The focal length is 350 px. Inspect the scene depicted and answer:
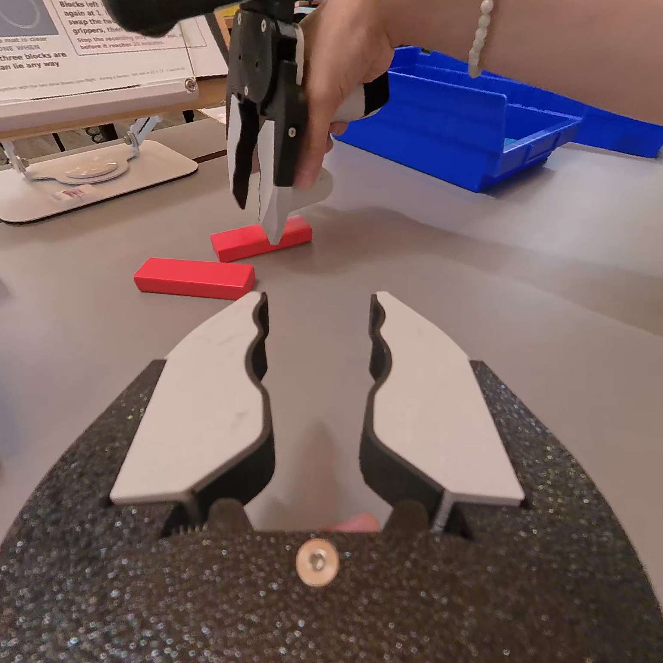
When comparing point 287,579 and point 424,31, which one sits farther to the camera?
point 424,31

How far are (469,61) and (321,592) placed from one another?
0.935ft

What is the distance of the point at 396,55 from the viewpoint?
0.554 meters

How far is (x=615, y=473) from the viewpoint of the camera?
0.189 meters

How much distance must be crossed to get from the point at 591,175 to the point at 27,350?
0.636 m

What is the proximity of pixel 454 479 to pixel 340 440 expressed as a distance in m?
0.136

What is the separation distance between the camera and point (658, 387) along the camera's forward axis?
228mm

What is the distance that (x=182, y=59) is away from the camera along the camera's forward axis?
34.4 cm

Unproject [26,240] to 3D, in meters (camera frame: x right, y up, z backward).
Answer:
(-0.298, 0.089, -0.325)

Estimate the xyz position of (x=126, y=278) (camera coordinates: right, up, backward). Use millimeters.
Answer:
(-176, 45, -289)

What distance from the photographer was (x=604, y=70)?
19.2cm

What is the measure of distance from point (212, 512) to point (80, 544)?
20 millimetres

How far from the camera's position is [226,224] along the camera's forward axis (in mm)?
357

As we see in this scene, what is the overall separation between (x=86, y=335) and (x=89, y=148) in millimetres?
423

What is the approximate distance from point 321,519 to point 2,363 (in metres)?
0.231

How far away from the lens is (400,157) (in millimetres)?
472

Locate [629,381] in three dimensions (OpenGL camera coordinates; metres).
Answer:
(0.190, -0.032, -0.231)

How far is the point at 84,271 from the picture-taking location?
0.296 meters

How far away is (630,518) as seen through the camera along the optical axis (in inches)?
6.81
